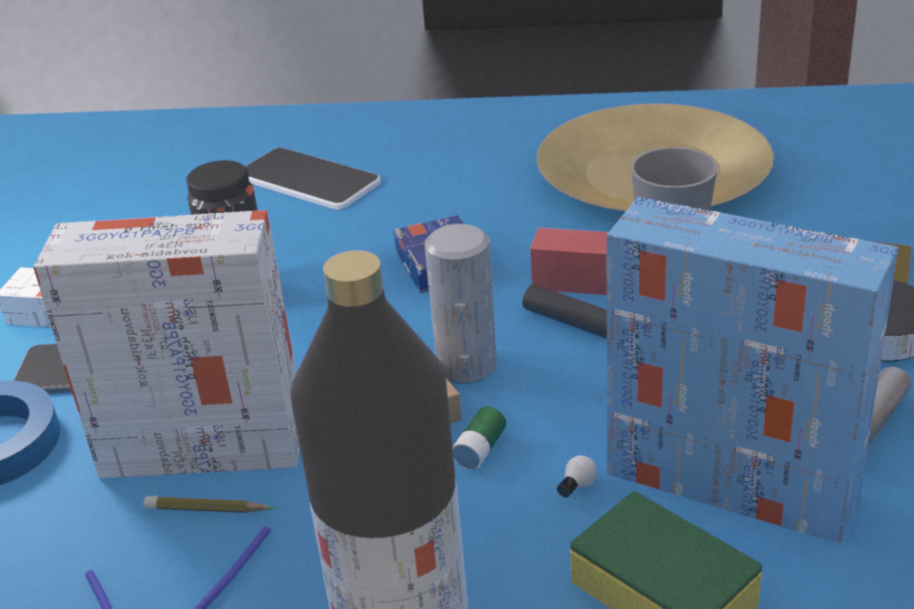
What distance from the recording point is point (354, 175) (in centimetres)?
137.9

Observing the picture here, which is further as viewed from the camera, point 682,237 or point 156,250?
point 156,250

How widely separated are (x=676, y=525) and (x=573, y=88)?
244.6 cm

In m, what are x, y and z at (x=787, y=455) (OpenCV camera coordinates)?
(0.231, 0.105, 0.858)

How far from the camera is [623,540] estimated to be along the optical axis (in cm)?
84.2

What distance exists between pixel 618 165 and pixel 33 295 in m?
0.63

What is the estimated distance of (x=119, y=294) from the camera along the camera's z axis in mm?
893

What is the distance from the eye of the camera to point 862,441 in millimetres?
853

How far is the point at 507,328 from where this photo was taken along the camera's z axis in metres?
1.13

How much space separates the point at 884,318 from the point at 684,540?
200mm

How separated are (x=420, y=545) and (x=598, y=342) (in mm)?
430

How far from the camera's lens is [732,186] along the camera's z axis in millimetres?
1293

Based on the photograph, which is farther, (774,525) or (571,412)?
(571,412)

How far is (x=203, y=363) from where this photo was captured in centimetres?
92.9

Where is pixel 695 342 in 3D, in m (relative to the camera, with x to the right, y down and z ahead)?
(0.164, 0.026, 0.845)

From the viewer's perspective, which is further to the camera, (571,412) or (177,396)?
(571,412)

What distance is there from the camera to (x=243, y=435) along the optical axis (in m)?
0.97
